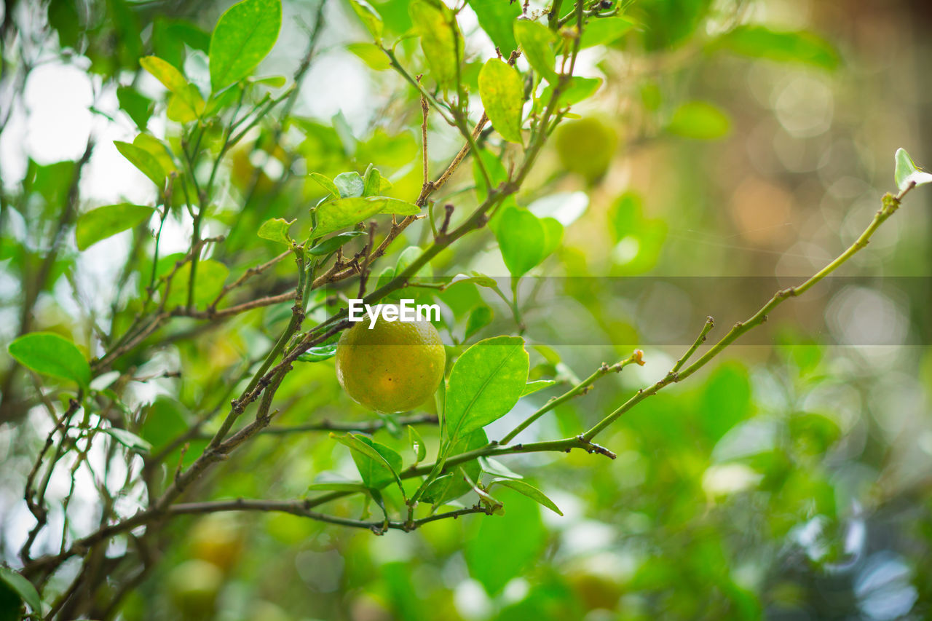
the spot at pixel (264, 10) distance to camera:
32.4 centimeters
the unripe lemon at (390, 364) depth estimate:
28.8 centimeters
the spot at pixel (487, 4) range from camera:
28.8 centimeters
the spot at pixel (258, 43) z distance from camera:
32.9 centimeters
distance from the unripe lemon at (390, 364) to the spot at pixel (264, 10):
16.6 centimeters
